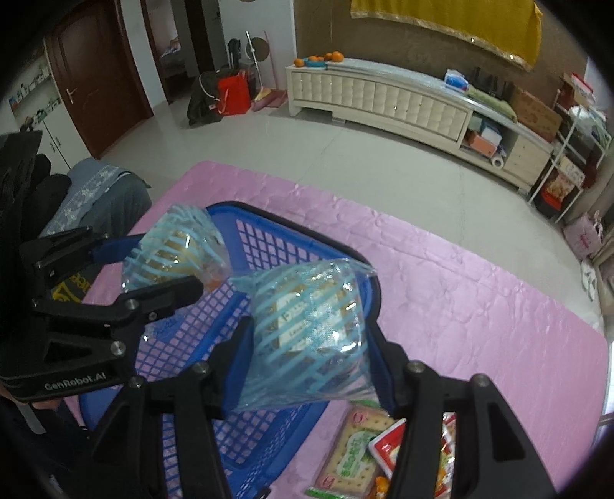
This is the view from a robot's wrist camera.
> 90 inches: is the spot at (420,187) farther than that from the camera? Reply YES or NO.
NO
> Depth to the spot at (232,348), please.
About 3.4 inches
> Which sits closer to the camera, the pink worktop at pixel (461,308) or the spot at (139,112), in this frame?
The pink worktop at pixel (461,308)
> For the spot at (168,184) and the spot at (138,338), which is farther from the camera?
The spot at (168,184)
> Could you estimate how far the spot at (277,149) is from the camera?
About 46.1 inches
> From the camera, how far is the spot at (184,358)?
About 9.1 inches
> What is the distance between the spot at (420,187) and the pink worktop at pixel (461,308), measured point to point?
About 35.2 inches
